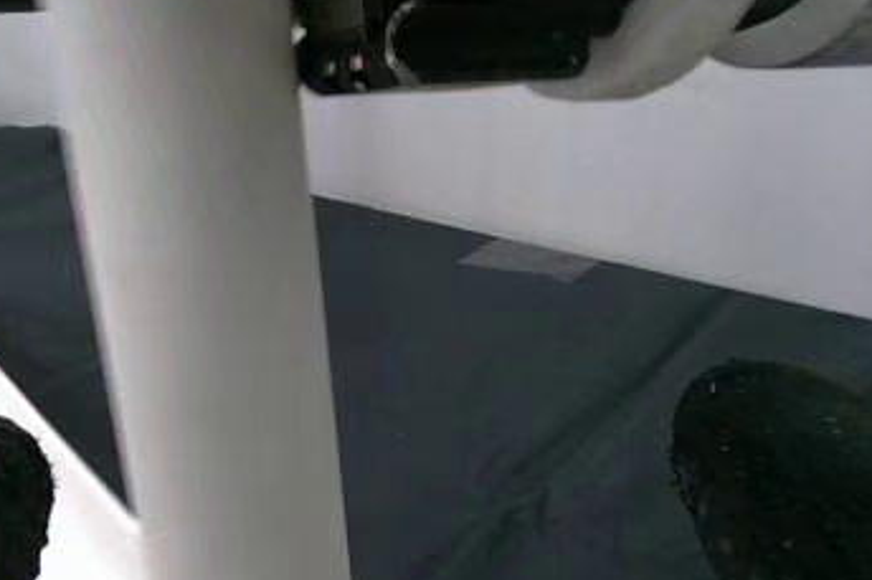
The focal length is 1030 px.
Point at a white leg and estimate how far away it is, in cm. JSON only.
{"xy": [168, 21], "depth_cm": 13.5}
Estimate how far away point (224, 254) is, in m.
0.15
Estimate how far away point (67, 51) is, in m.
0.14
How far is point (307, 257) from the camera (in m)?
0.16
